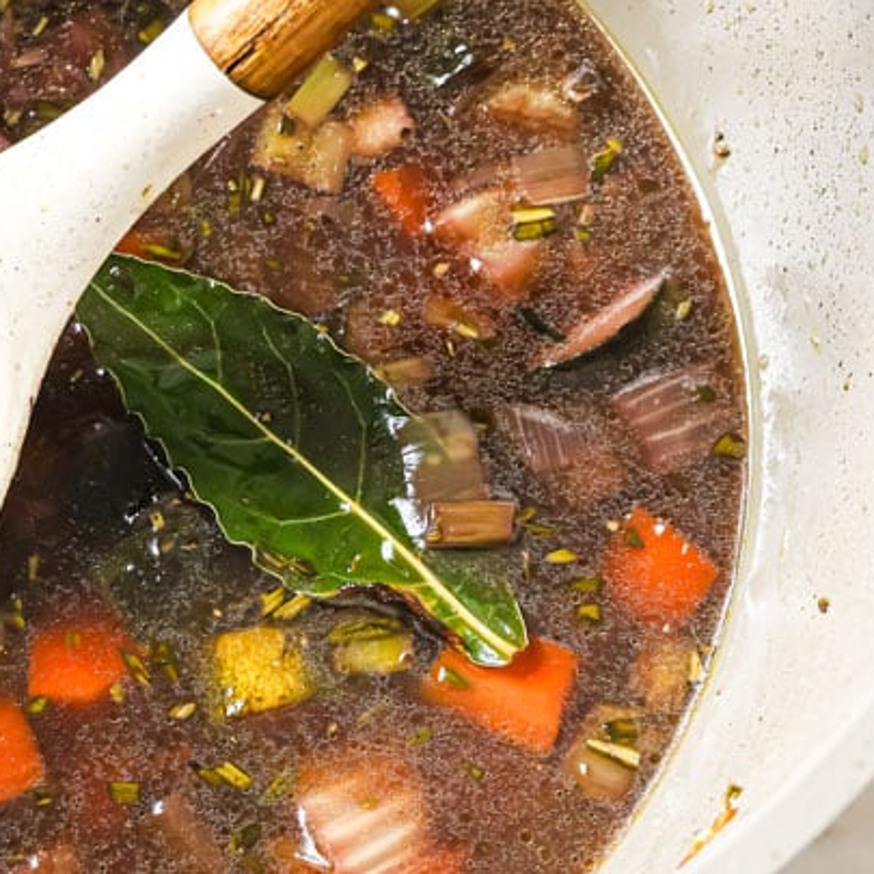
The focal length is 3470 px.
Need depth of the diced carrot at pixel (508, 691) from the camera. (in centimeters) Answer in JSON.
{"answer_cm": 46.1}
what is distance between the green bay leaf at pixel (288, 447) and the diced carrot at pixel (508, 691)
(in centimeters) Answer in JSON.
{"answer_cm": 4.4}
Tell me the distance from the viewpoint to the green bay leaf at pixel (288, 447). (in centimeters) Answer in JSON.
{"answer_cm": 46.2}
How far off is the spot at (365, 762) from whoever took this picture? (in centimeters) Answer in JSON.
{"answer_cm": 45.7}
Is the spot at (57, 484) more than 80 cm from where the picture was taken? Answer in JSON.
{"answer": false}
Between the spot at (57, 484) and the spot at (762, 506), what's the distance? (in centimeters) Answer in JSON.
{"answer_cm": 9.7}
